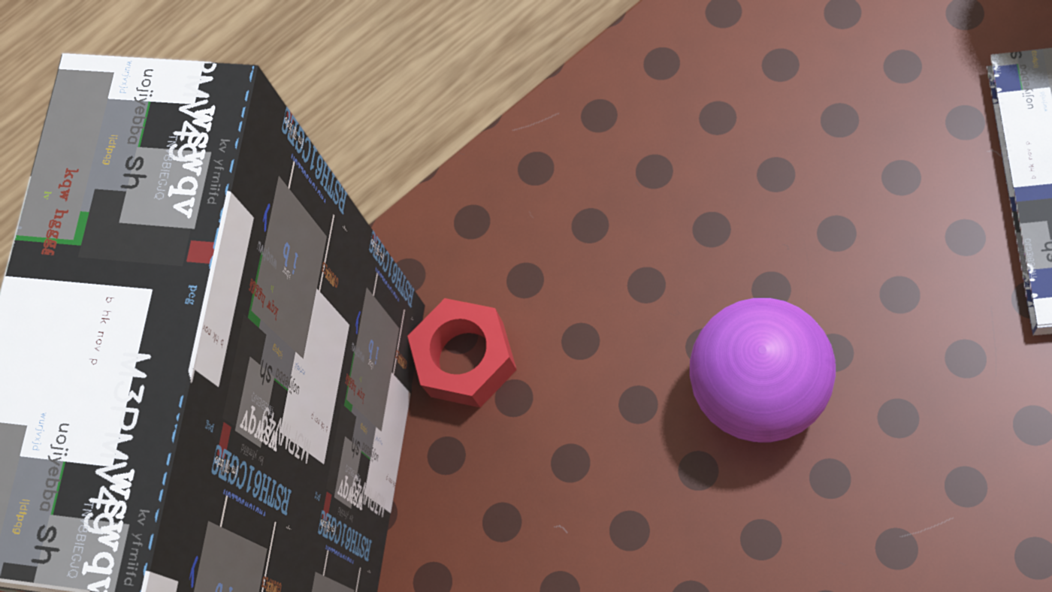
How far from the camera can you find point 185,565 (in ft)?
1.301

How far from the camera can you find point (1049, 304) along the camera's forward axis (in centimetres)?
57.7

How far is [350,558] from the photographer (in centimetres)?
55.0

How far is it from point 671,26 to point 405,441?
22.2cm

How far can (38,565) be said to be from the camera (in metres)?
0.378

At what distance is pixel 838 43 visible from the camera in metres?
0.639

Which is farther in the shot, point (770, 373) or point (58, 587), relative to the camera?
point (770, 373)

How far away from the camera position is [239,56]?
1.749 metres

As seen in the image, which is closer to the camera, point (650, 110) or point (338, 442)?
point (338, 442)

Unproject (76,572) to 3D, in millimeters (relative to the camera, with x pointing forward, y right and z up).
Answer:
(376, -117, -72)

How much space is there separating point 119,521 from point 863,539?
30.9cm

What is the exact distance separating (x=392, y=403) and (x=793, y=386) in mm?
162

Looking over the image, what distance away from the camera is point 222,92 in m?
0.415

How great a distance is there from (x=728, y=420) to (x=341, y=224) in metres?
0.167

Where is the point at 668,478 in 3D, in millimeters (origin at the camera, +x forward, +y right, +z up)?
(589, 58, -74)

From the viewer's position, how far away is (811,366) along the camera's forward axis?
0.544 metres

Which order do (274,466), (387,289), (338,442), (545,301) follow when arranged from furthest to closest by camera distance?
1. (545,301)
2. (387,289)
3. (338,442)
4. (274,466)
